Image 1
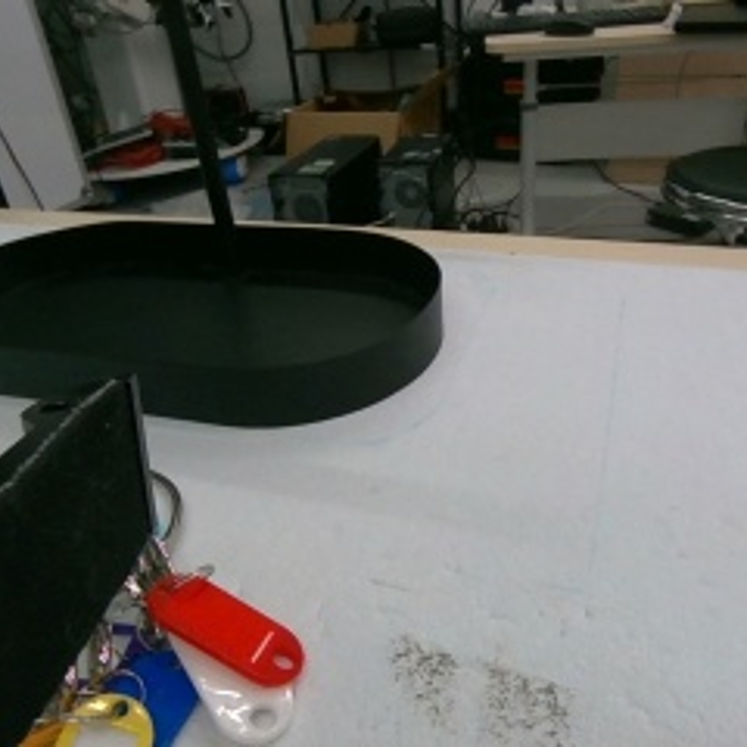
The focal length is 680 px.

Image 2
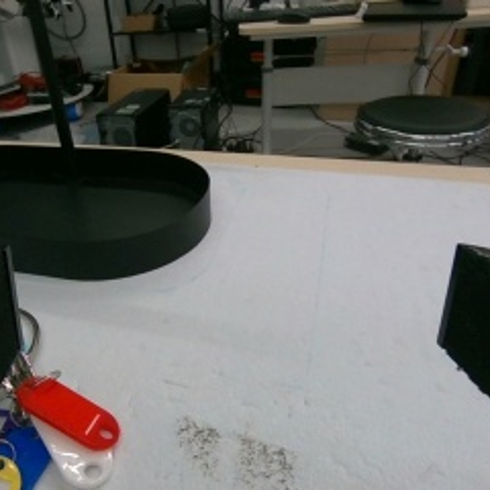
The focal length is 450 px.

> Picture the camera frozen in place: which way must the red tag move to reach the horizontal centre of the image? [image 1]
Right
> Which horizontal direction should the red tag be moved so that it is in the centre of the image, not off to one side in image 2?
Right
